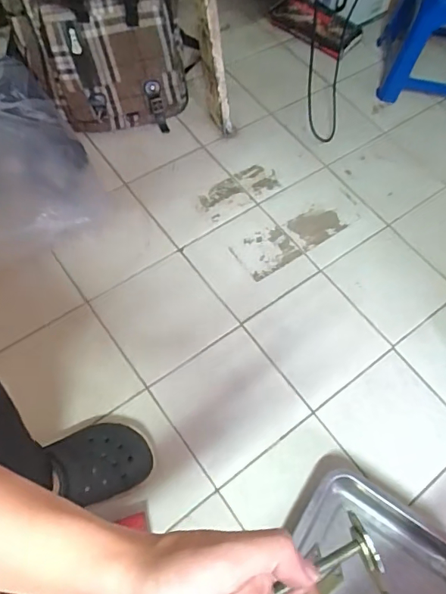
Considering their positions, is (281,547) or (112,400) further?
(112,400)

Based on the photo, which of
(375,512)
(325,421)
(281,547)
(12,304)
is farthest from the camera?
(12,304)

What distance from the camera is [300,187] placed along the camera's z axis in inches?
37.93

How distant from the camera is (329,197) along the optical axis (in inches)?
37.46

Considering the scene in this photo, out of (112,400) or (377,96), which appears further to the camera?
(377,96)

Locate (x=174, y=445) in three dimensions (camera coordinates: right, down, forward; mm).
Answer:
(-74, 231, 733)

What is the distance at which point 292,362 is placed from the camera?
80.9 cm

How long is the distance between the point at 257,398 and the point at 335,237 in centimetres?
36.2

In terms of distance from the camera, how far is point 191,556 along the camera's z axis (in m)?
0.232

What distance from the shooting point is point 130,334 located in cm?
83.0

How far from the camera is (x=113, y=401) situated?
0.773 m

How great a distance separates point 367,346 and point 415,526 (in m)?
0.286

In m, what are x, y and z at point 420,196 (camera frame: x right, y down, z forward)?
(0.417, -0.212, 0.949)

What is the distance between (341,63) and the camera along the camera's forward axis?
3.528 ft

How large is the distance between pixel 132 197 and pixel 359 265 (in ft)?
1.564

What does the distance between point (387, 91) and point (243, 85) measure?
1.106ft

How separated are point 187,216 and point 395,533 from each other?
2.156ft

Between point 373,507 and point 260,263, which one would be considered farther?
point 260,263

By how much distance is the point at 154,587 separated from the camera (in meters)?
0.227

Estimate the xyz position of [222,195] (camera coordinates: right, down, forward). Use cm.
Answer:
(0.0, -21.0, 95.8)

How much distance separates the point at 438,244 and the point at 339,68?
49.0cm

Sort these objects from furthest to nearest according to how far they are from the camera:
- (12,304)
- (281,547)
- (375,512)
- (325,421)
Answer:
1. (12,304)
2. (325,421)
3. (375,512)
4. (281,547)

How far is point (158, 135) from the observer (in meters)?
1.014
